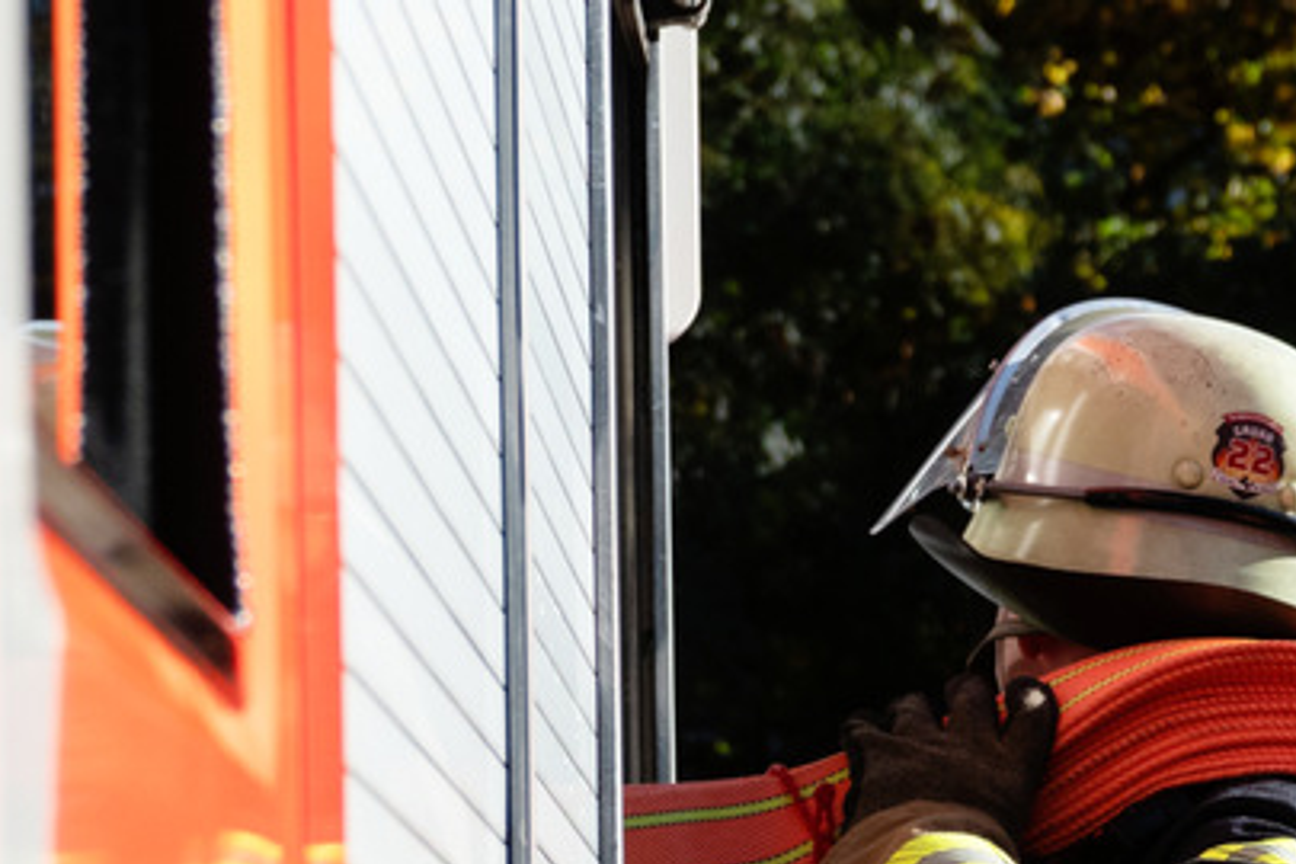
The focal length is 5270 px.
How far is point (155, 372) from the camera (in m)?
2.048
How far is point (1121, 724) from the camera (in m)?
3.079
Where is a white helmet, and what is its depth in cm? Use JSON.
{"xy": [1156, 484], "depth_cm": 319.2}
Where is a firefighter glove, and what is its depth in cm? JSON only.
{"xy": [955, 753], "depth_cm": 305.1}
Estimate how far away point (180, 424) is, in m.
2.056
